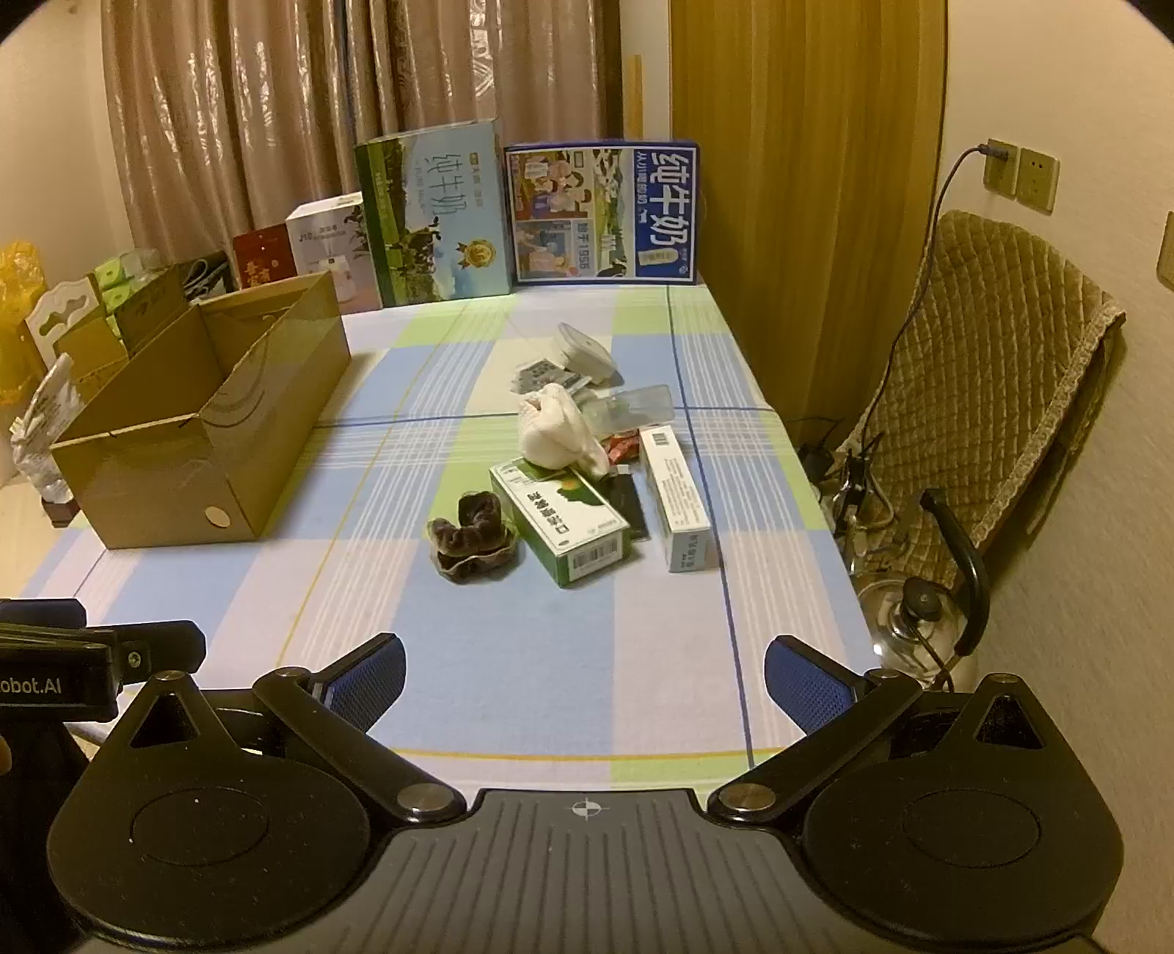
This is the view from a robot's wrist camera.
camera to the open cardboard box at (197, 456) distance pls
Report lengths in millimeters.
346 millimeters.
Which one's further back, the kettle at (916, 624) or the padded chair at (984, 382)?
The padded chair.
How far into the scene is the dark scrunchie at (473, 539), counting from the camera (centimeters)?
36.0 centimeters.
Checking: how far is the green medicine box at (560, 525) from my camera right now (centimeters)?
36.8 centimeters.
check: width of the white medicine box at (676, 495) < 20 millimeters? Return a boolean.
False
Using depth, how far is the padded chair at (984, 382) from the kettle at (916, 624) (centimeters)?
42.5 centimeters.
